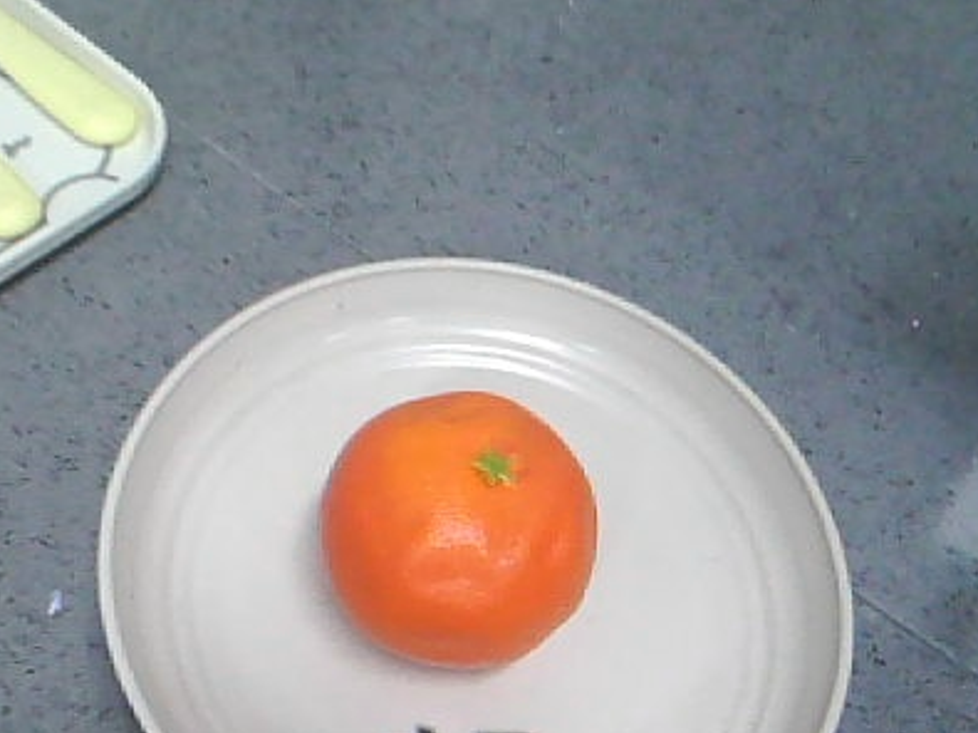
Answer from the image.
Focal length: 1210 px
Ignore everything else; how wide is the orange near (456, 528) (millimeters)? 69mm.
Work out how far the orange near (456, 528) is from the camera's viewpoint. I need it in millimeters. 290mm.
Give me the depth of the plate near (231, 667). I need it in millimeters. 319mm.
